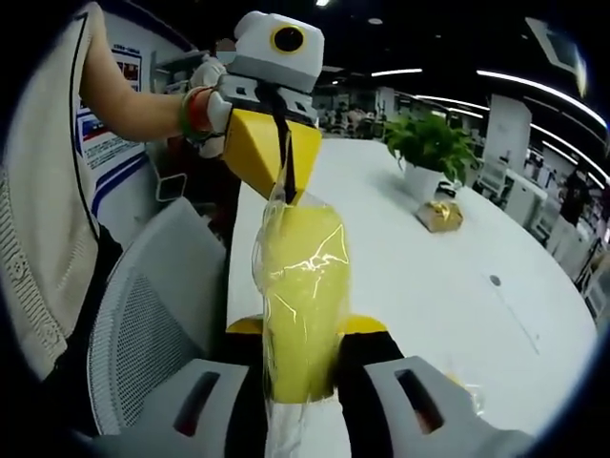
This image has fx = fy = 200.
How far is pixel [367, 330] from where the picture was taken?
Roughly 7.8 centimetres.
Which sits in front relative to the camera, pixel [308, 350] or pixel [331, 171]?
Pixel [308, 350].
If I'm looking through this camera, how far away is pixel [319, 345]?
Roughly 6.4 centimetres.
Find the depth of pixel [292, 72].
Roughly 12.6 centimetres.
Which is the far one, pixel [185, 242] or pixel [395, 218]?
Pixel [395, 218].
